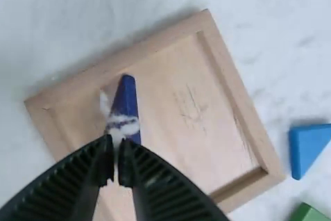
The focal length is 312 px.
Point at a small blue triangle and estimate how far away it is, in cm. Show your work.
Pixel: (311, 147)
Opposite edges: (289, 130), (320, 154)
Span in pixels = sqrt((320 - 289)^2 + (154 - 130)^2) = 39 px
Actual span: about 2.5 cm
Depth = focal length * actual span / span in pixels = 312 * 2.5 / 39 = 20.0 cm
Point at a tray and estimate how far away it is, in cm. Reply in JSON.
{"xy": [226, 89], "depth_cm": 19.7}
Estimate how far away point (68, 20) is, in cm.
17.8
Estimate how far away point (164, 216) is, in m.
0.086
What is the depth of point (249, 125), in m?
0.197
